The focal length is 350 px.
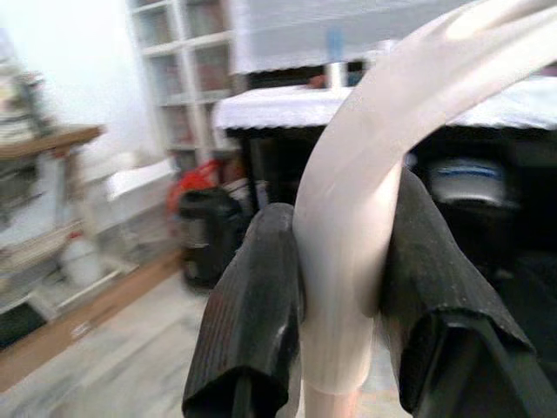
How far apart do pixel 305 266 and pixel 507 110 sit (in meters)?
1.050

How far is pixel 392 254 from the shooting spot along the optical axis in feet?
0.219

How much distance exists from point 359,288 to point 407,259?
0.017m

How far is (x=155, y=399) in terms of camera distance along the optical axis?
0.935 m

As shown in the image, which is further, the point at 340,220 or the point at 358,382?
the point at 358,382

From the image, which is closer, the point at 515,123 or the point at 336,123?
the point at 336,123

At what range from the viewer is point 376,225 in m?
0.067

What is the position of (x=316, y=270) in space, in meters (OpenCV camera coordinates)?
(0.008, 0.014, 0.075)

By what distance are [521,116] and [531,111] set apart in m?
0.022

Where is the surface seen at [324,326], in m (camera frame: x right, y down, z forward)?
(0.011, 0.029, 0.084)

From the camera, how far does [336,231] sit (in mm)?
67

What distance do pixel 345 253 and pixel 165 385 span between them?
1071 millimetres

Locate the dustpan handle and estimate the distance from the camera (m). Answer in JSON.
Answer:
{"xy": [365, 183], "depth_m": 0.063}

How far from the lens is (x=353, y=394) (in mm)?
109

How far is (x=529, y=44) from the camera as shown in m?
0.069

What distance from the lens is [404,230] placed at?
67 mm

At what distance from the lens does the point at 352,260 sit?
7.0 centimetres

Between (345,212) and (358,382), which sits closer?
(345,212)
